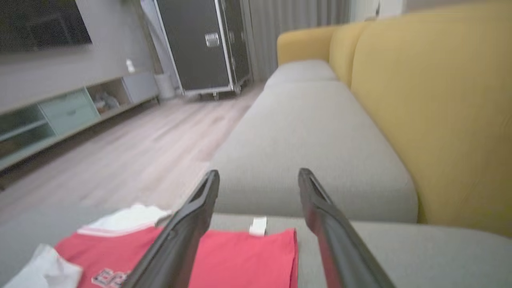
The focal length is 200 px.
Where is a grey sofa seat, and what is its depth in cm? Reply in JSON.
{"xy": [306, 127], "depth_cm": 67.6}
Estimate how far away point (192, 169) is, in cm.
123.4
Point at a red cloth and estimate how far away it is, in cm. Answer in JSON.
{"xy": [244, 260], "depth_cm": 28.4}
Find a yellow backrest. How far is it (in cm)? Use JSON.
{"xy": [433, 69], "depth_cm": 43.7}
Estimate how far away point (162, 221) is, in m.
0.401
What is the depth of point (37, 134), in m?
1.641
